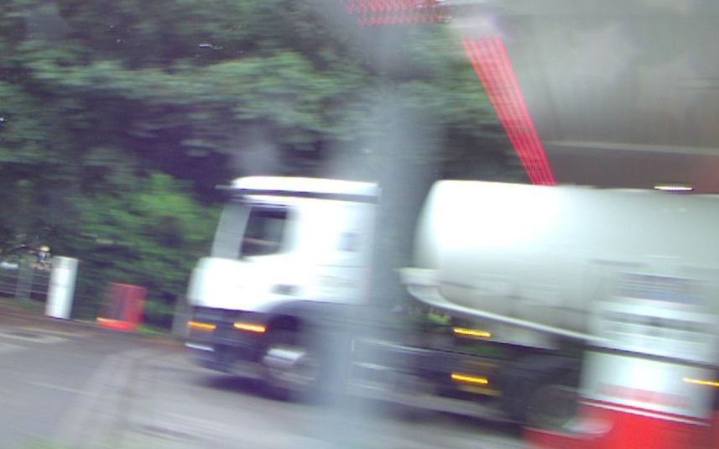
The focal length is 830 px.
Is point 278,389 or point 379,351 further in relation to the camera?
point 278,389

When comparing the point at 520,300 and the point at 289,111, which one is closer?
the point at 520,300

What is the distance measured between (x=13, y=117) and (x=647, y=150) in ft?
47.1

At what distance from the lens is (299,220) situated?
11461 millimetres

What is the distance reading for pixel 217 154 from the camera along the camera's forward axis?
21.3 m

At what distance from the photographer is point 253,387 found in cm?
1219

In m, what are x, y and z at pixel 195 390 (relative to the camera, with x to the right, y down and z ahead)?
(-2.20, 2.16, 10.92)

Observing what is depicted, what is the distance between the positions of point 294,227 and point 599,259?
3.93m

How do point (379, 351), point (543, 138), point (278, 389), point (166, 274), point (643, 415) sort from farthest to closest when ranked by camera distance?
point (166, 274) → point (543, 138) → point (278, 389) → point (643, 415) → point (379, 351)

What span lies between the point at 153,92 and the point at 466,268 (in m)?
9.70

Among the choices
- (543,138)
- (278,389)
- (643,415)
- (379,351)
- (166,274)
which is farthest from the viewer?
(166,274)

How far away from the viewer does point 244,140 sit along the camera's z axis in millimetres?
19631

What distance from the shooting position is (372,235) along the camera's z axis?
5.21 m

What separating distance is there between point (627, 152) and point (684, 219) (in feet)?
14.3

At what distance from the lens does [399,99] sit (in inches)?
208

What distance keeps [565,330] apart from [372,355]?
7.02m

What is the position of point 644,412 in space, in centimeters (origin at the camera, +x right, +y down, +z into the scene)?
(264, 174, 849)

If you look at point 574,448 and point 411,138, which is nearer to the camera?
point 411,138

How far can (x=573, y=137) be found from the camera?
50.2 ft

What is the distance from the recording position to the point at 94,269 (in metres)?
18.7

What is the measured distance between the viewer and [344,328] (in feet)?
17.1

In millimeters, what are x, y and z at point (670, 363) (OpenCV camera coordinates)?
(2873, 1290, 8526)

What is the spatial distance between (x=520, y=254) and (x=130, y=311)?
949cm
